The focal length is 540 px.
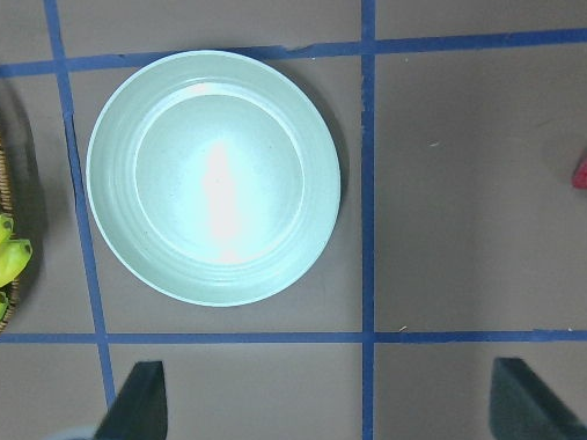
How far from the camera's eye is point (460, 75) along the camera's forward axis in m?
0.405

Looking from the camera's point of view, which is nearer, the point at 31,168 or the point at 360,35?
the point at 360,35

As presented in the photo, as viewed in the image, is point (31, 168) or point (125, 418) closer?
point (125, 418)

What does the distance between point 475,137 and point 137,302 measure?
0.312 m

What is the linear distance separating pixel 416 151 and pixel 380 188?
0.129ft

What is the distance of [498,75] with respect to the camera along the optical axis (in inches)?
15.88

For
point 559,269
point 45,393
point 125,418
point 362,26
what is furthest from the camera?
point 45,393

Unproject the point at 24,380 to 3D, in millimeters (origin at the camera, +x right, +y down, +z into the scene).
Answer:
(-253, 151, 501)

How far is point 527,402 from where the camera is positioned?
121mm

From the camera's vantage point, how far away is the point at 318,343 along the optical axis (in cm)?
46.8

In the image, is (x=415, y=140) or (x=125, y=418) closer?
(x=125, y=418)

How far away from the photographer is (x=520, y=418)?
0.409 feet

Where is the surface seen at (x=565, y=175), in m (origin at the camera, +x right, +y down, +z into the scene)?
(0.208, -0.034, 0.417)

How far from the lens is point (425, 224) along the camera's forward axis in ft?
1.426

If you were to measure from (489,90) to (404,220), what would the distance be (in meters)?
0.115

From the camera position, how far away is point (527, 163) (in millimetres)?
417

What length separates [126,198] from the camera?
1.431 ft

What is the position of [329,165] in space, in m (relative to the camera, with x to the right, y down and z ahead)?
(0.027, -0.041, 0.409)

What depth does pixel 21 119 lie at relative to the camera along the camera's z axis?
43.9 centimetres

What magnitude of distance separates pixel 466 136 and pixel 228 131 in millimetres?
182

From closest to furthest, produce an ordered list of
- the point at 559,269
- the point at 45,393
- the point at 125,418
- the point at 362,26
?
the point at 125,418 → the point at 362,26 → the point at 559,269 → the point at 45,393

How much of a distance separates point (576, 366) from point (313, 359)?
22.3 centimetres

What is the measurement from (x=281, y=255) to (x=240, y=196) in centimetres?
5.8
